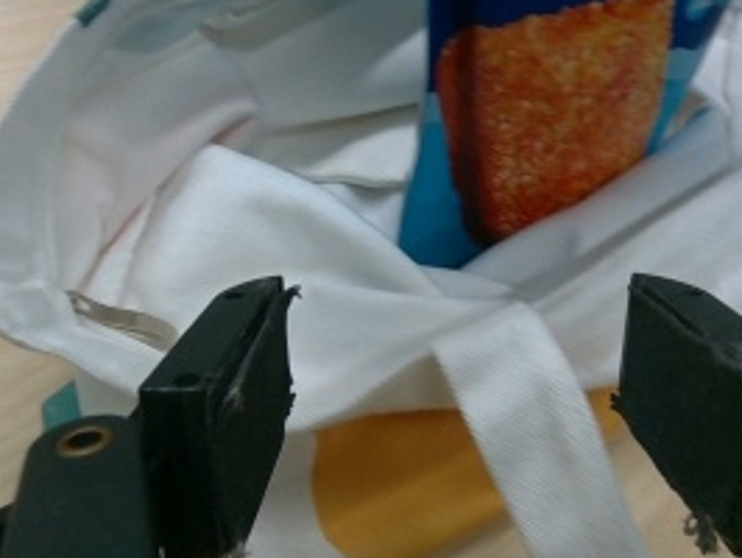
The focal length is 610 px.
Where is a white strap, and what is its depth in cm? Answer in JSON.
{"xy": [506, 366], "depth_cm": 9.8}
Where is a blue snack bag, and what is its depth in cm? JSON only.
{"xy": [573, 20], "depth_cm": 14.5}
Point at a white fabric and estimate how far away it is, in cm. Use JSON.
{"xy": [230, 185], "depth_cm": 17.9}
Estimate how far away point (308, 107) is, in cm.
23.0
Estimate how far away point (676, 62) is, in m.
0.170
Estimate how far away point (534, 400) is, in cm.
9.5
